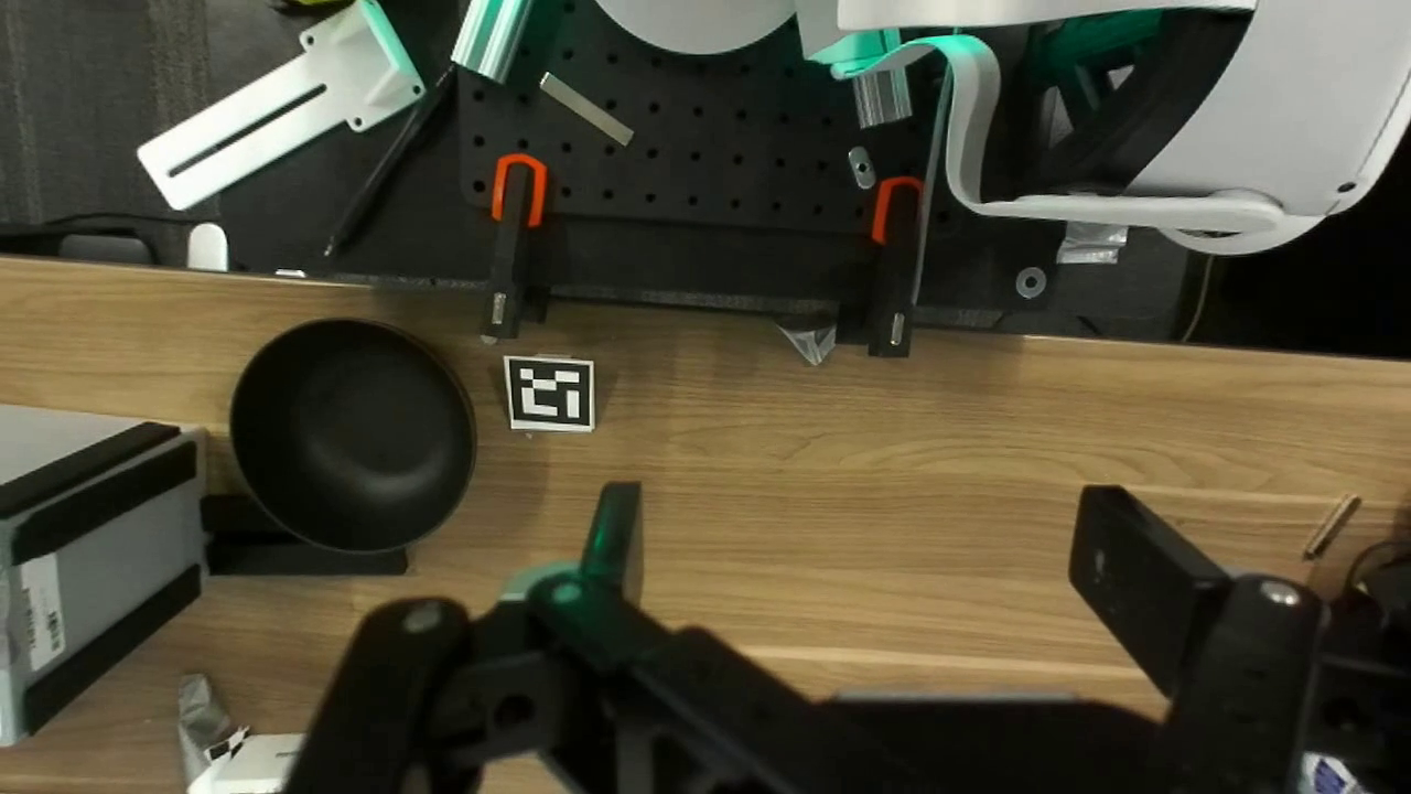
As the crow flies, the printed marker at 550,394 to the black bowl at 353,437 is 160 millimeters.
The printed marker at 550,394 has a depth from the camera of 615 millimeters.
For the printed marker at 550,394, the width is 66 millimeters.
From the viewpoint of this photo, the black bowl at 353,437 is 628 millimeters away.
